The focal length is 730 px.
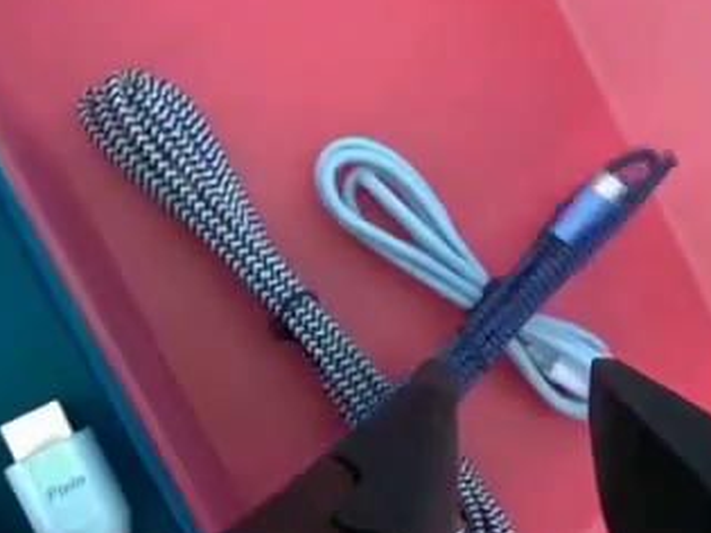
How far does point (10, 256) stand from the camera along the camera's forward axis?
0.637ft

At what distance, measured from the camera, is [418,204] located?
21.0 centimetres

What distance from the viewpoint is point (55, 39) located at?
0.669 feet

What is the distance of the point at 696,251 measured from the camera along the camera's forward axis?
0.244 metres

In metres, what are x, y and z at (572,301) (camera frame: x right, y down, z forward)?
(0.071, 0.011, 0.232)

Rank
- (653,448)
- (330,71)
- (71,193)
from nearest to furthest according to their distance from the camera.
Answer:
(653,448)
(71,193)
(330,71)

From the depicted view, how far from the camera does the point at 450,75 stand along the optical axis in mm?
232

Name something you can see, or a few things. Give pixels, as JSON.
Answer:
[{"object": "black-and-white braided cable", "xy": [204, 186]}, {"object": "dark blue USB cable", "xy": [549, 260]}, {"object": "pale blue cable", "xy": [402, 215]}]

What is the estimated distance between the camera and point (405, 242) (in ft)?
0.684

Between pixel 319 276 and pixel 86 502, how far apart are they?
0.080 metres

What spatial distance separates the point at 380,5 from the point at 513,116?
0.055 m

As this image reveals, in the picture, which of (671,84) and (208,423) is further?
(671,84)

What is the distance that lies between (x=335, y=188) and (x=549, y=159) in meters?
0.076

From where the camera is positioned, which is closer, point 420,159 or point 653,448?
point 653,448

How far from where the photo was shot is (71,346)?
0.638ft

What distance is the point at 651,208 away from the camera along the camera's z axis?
0.804ft

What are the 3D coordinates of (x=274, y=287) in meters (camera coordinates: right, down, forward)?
(-0.020, 0.005, 0.195)
